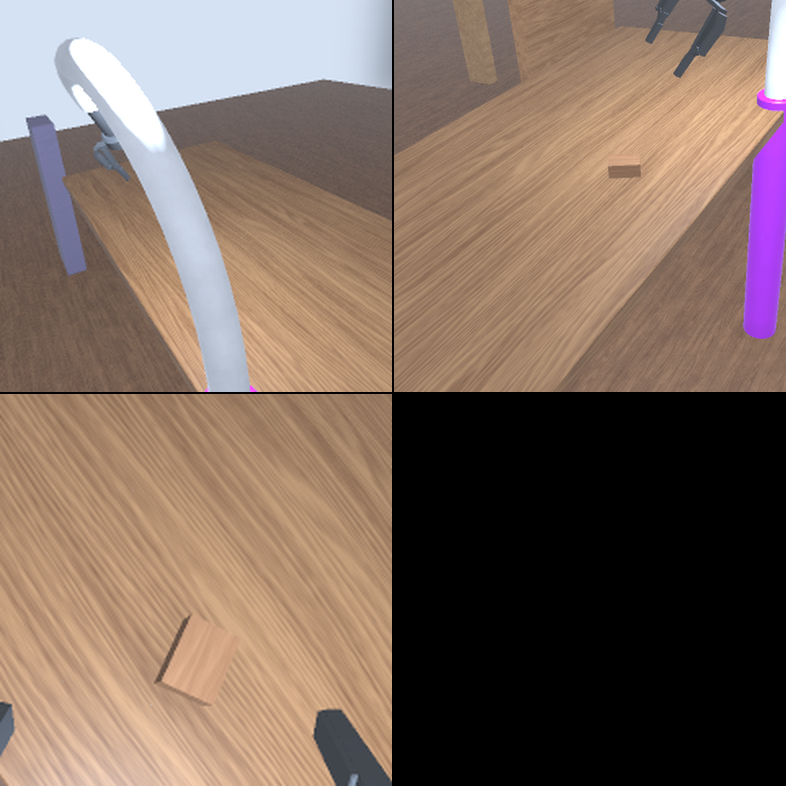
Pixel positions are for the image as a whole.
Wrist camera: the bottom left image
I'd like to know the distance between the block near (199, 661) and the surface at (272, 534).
15.1 cm
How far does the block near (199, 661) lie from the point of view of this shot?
37.8 cm
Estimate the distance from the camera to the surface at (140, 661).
39.1 cm
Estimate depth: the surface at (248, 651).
42.1 cm
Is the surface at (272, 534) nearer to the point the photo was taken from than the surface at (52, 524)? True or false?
false
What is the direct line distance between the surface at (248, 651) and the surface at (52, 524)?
20.1 cm
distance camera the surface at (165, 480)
43.8 cm
